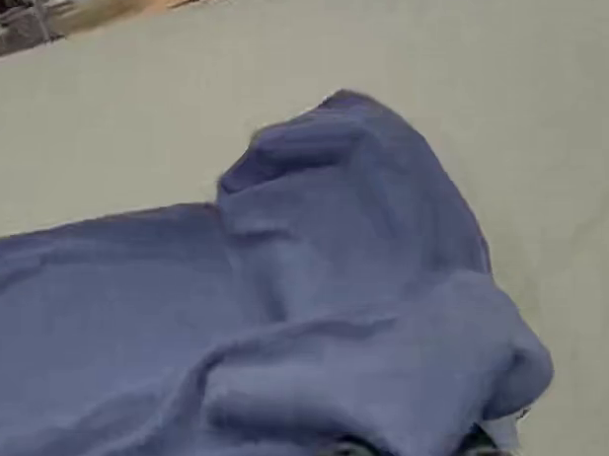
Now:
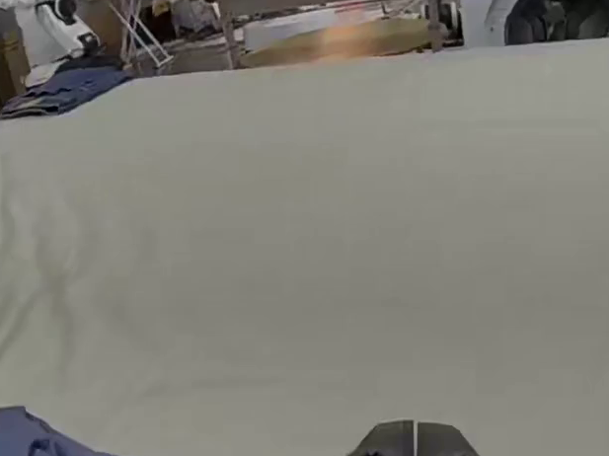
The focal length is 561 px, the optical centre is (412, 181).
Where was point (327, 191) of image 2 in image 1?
[76, 172]
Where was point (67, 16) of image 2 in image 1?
out of view
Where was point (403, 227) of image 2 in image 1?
[128, 198]
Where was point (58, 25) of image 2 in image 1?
out of view
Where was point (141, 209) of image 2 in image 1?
out of view
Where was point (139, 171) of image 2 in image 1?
out of view
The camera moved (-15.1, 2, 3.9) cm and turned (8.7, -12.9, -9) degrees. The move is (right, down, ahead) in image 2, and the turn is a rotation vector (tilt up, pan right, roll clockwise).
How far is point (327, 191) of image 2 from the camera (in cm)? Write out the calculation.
Same point in image 1: (76, 172)
Lens distortion: too large to triangulate
Depth: about 57.5 cm
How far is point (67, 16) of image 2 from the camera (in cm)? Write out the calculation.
Same point in image 1: out of view, so can't triangulate
Depth: about 339.3 cm
